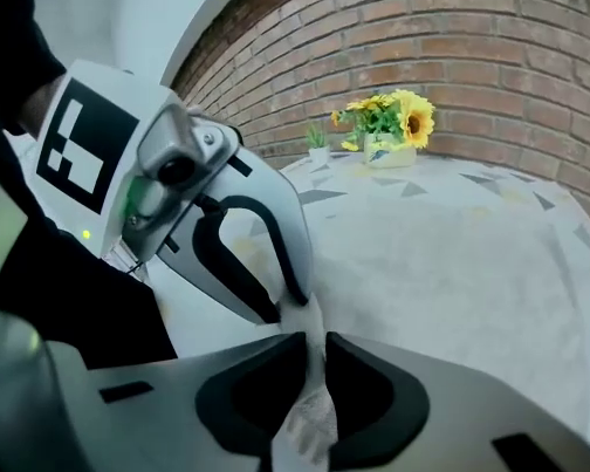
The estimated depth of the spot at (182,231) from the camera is 103 mm.
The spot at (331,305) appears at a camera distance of 139 mm.
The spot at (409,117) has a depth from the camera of 264 mm.
